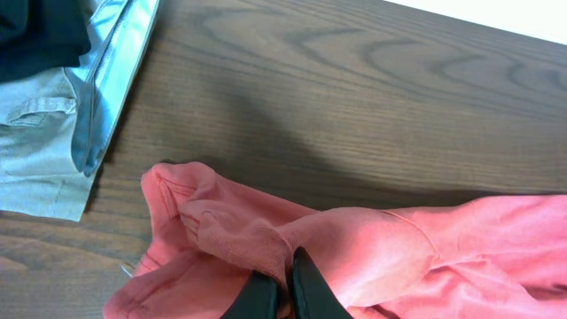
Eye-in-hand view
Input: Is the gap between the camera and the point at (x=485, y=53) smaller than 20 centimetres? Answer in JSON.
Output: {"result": false}
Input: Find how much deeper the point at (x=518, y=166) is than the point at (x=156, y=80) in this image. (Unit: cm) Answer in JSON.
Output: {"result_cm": 9.4}
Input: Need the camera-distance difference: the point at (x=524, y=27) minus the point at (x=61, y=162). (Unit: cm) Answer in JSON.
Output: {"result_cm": 29.0}
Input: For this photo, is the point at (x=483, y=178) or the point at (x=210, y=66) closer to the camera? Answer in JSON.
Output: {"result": "point at (x=210, y=66)"}
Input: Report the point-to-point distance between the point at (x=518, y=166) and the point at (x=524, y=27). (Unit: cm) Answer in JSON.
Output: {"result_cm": 25.5}
